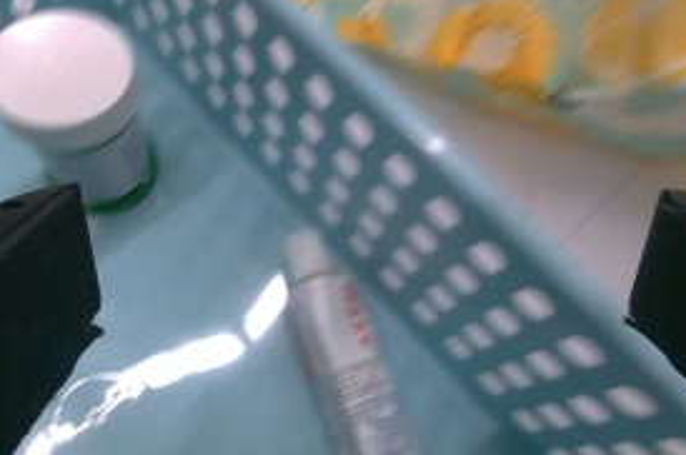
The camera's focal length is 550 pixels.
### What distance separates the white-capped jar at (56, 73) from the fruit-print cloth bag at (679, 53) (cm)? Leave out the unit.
18.3

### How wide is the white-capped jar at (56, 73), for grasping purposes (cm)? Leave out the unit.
3.7

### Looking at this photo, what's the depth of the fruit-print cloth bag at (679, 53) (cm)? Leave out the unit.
16.3

